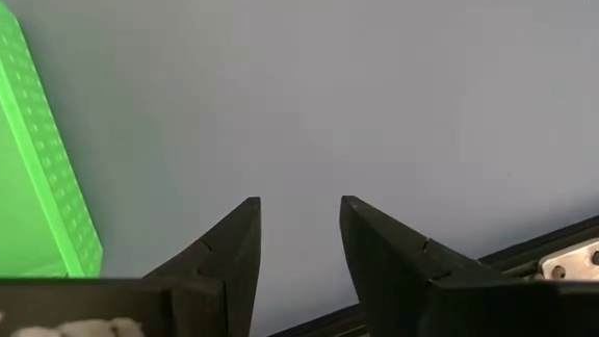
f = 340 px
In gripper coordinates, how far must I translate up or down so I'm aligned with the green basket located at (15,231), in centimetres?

The gripper should go 3.2 centimetres down.

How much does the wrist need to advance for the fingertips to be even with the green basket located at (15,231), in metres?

Roughly 0.035 metres.

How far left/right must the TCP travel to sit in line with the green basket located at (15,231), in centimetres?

Approximately 12.7 centimetres to the left.

